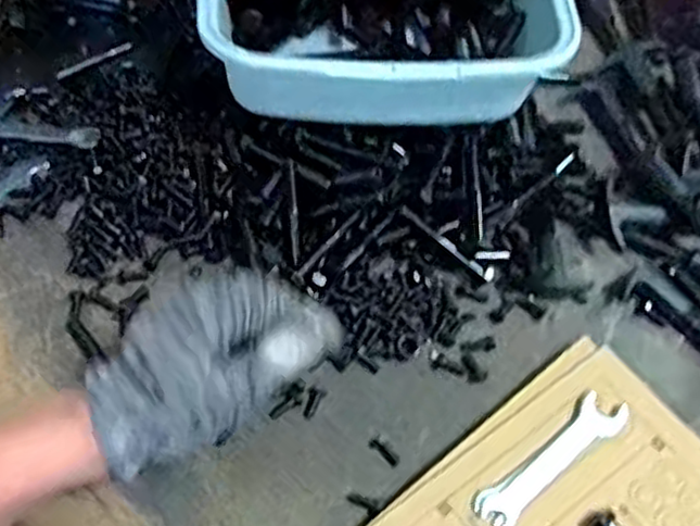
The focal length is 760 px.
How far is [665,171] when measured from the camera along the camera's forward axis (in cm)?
56.8

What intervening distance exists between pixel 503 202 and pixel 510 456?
0.176 m

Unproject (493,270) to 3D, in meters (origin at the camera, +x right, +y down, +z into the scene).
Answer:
(0.092, 0.008, 0.524)

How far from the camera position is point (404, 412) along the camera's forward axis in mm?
473

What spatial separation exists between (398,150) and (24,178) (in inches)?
10.33

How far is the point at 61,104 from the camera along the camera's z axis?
1.781 feet

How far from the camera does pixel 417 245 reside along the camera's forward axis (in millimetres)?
535

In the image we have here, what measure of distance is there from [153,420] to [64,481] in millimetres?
55

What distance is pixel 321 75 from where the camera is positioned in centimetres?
46.7

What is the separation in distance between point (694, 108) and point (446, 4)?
0.689 feet

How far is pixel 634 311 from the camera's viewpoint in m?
0.542

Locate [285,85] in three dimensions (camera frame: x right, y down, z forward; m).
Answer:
(-0.043, -0.106, 0.484)

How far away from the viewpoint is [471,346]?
0.504m

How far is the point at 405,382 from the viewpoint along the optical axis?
48.4cm

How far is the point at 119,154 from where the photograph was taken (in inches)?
20.92

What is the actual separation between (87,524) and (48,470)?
0.083 m

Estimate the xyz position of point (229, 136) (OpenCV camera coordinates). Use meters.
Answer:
(-0.088, -0.086, 0.544)
